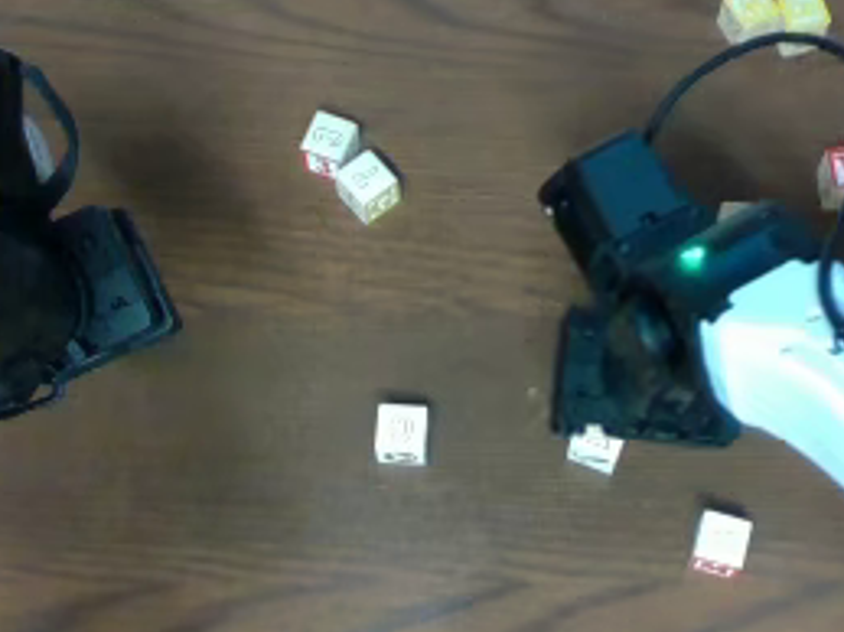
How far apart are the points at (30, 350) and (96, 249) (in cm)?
6.9
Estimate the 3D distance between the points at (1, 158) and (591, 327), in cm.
33.5
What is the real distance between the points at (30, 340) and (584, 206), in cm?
26.5
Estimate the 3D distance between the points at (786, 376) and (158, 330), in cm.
30.2
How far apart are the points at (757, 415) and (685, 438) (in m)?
0.196
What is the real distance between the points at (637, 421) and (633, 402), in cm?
2.9
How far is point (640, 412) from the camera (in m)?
0.788
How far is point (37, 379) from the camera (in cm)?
70.1
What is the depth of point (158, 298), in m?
0.716
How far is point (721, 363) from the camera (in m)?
0.613
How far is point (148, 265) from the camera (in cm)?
71.7
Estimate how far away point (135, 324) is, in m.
0.696
